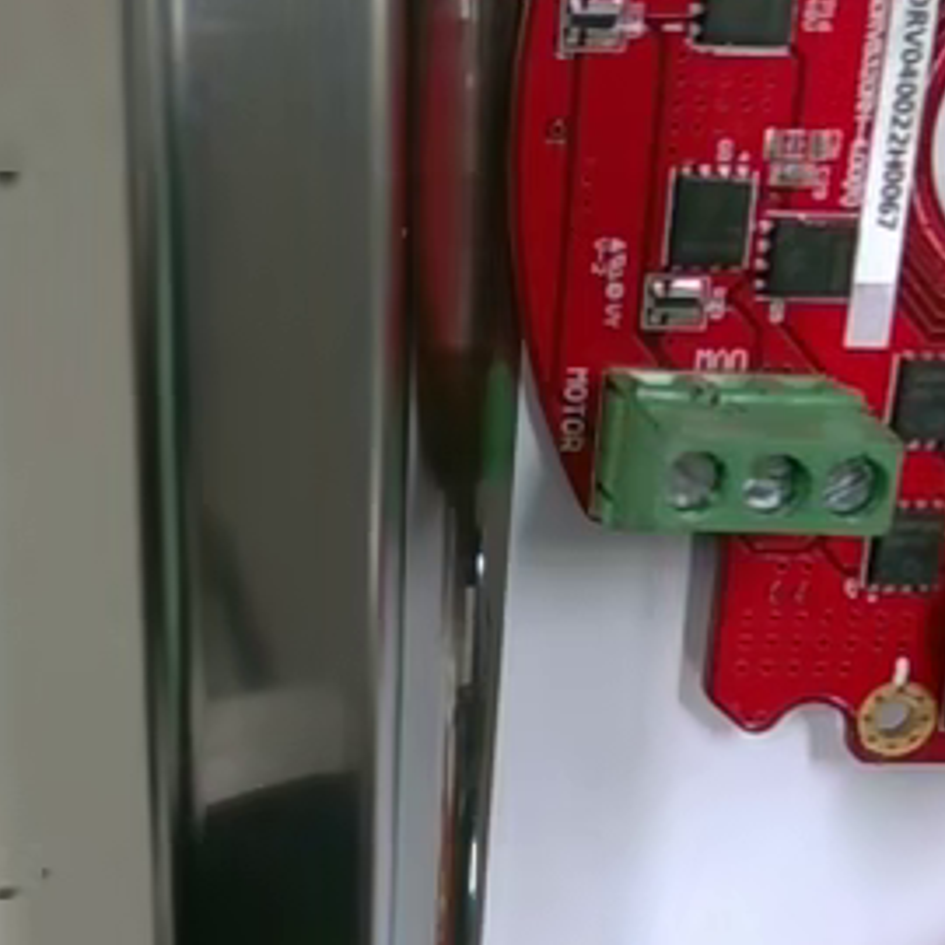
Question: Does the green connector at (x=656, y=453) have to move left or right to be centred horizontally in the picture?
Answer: left

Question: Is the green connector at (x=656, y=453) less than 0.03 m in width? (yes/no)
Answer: Yes

